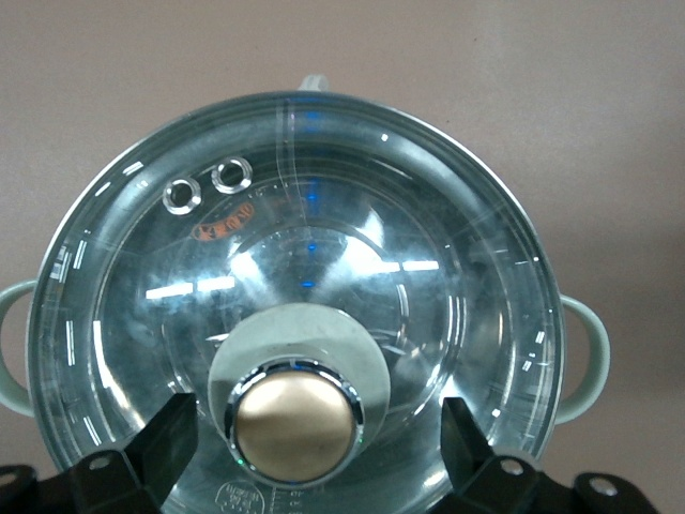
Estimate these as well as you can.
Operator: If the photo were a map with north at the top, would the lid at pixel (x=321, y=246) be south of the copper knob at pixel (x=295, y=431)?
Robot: No.
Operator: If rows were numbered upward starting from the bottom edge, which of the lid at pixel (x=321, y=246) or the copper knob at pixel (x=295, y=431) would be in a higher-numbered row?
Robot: The lid.
